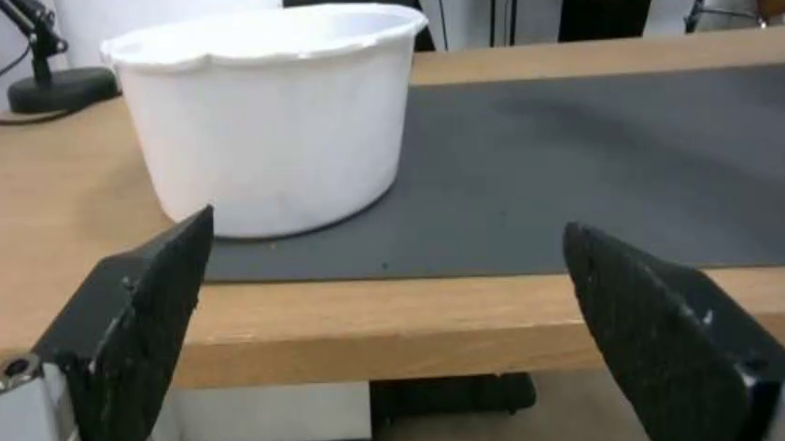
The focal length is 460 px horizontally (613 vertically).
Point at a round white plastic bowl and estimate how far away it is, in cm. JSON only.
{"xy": [269, 111], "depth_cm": 25.9}
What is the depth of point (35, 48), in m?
0.670
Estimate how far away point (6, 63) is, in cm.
81.5
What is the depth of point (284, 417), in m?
1.121
